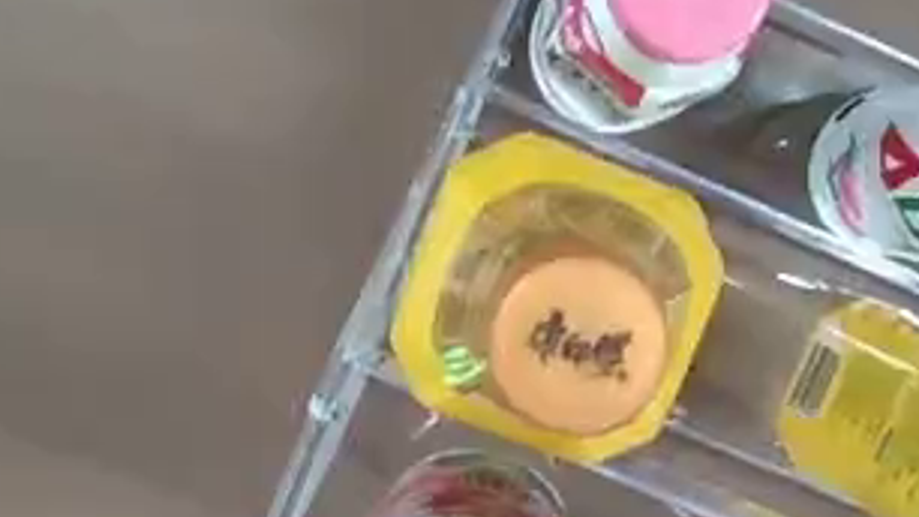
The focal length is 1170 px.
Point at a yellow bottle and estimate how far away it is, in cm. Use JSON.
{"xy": [563, 275], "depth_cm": 18.5}
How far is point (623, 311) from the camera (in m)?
0.187
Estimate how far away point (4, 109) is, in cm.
48.0
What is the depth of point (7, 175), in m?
0.486
